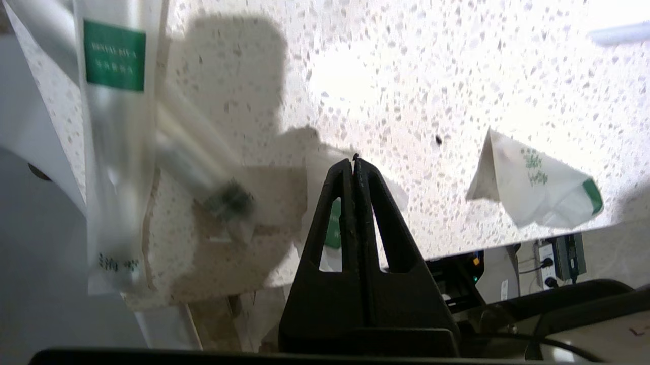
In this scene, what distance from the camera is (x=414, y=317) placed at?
0.228 feet

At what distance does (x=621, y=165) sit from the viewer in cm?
23.0

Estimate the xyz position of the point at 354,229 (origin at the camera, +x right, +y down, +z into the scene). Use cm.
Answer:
(0.8, 1.3, 9.5)

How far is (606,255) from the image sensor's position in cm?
136.4

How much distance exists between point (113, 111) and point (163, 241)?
0.291 feet

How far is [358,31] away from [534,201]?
5.44 inches

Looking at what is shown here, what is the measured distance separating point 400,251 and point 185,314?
0.54m

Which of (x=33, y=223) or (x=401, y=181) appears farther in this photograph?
(x=33, y=223)

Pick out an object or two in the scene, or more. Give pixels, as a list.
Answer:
- long clear dental kit packet (114, 126)
- green label (333, 231)

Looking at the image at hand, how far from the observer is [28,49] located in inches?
6.63

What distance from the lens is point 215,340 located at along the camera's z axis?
560 millimetres

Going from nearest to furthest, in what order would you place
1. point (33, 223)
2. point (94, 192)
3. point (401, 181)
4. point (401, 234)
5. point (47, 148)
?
point (401, 234) → point (94, 192) → point (401, 181) → point (47, 148) → point (33, 223)

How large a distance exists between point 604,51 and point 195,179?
26.1 centimetres

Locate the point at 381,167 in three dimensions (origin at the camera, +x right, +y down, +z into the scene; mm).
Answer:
(36, -11, 213)

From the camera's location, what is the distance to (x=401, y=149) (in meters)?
0.21

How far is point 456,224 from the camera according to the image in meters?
0.23

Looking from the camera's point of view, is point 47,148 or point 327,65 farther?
point 47,148

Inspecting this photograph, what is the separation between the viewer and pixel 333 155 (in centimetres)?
20.7
